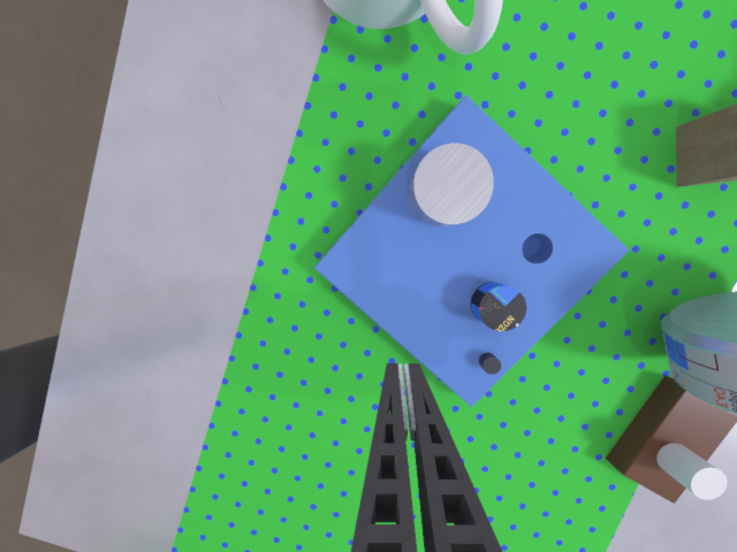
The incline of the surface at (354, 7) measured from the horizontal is 86°.
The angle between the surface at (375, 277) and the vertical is 90°.
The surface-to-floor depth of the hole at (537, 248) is 1 cm.
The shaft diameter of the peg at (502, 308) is 2 cm.
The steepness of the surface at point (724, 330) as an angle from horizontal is 90°.
